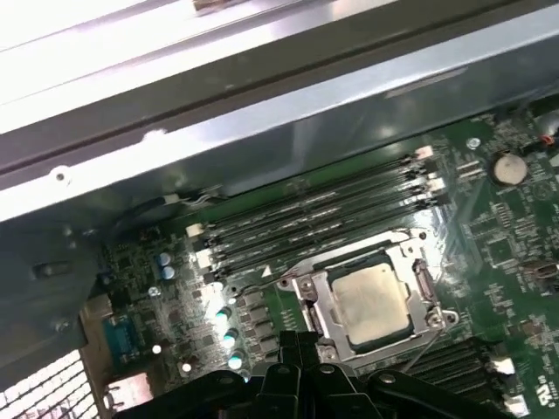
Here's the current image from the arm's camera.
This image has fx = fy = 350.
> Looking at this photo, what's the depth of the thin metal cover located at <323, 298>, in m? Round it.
0.22m
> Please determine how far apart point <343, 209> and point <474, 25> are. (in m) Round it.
0.15m
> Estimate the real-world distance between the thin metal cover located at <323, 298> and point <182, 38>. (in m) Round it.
0.21m
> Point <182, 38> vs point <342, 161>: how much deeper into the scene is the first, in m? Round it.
0.04m
